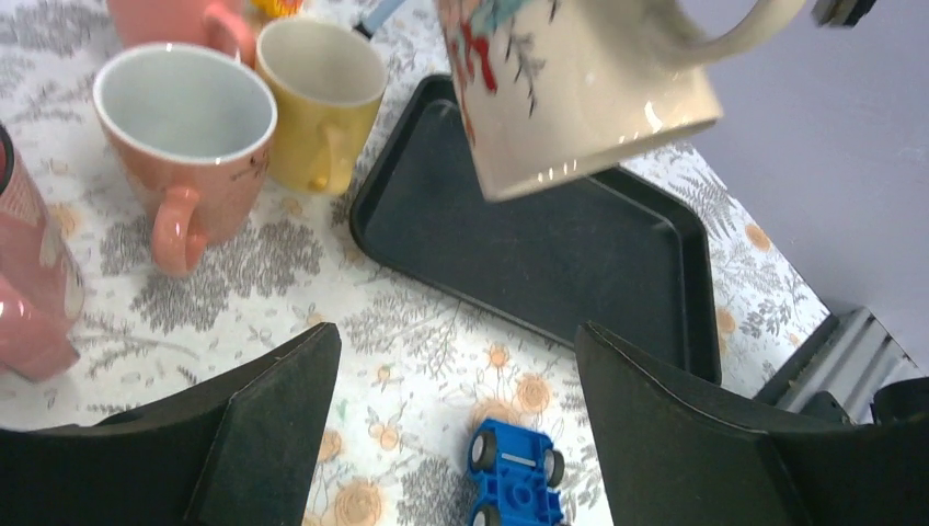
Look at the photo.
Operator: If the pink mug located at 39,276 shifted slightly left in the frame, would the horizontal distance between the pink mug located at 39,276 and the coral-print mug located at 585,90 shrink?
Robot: No
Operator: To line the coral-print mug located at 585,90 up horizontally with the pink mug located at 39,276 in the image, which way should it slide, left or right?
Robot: Left
